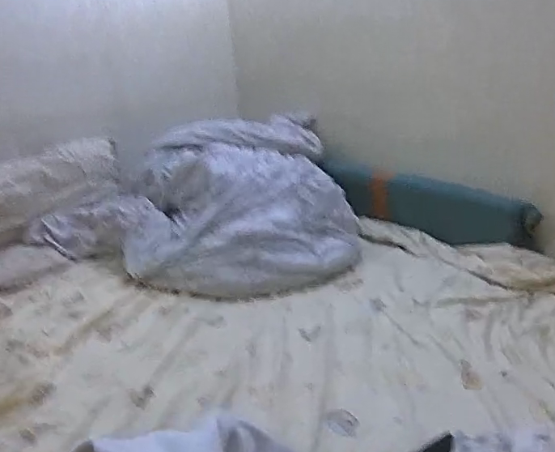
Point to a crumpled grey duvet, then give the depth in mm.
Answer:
(240, 212), 1256 mm

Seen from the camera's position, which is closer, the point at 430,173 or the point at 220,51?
the point at 430,173

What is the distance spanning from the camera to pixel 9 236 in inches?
57.71

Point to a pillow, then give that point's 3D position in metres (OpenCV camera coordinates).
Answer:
(30,196), at (-0.795, -0.134, 1.503)

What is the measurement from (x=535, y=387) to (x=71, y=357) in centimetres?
84.9

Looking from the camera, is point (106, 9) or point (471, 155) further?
point (106, 9)

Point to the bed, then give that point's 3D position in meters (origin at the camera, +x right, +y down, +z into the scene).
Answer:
(273, 342), at (-0.007, 0.215, 0.909)

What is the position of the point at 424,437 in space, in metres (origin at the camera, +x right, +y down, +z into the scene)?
(0.211, 0.274, 0.619)

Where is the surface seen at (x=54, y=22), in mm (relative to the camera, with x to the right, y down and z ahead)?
(-744, -795, 1586)

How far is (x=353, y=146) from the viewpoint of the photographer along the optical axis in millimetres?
1668

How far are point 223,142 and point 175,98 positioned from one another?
52.7 centimetres

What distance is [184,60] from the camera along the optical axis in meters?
1.930

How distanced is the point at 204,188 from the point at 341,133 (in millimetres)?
608

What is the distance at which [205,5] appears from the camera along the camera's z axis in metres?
1.957

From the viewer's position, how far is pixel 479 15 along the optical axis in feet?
3.946

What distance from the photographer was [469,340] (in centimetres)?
88.6

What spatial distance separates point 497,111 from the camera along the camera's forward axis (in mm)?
1228

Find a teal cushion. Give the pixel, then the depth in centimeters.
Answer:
(426, 196), 139.1 centimeters

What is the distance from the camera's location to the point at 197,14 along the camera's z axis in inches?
76.51

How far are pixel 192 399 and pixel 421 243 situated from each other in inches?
33.96
